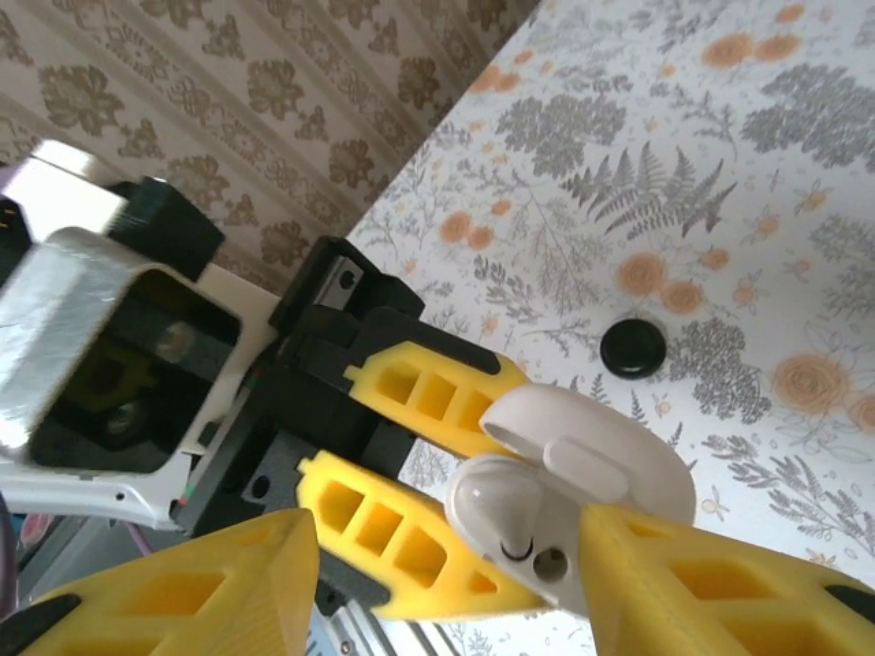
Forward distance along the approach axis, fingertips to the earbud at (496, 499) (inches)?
Ignoring sideways offset, the earbud at (496, 499) is ahead of the fingertips along the gripper's pointing direction by 0.6 in.

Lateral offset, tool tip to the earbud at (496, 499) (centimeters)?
The lateral move that lines the hand up with the earbud at (496, 499) is 1.0 cm to the right.

